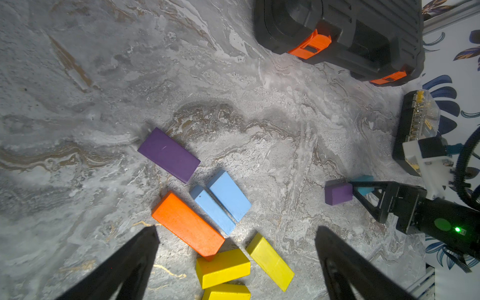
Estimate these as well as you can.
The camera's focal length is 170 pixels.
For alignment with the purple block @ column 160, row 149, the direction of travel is left.
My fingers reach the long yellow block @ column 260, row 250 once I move 1 inch to the right, 6 inches down and 3 inches forward.
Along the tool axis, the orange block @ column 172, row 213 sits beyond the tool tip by 3 inches.
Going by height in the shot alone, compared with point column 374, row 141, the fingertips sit lower.
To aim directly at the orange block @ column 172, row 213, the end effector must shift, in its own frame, down.
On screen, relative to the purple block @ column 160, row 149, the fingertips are lower.
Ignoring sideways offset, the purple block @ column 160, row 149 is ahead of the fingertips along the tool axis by 4 inches.
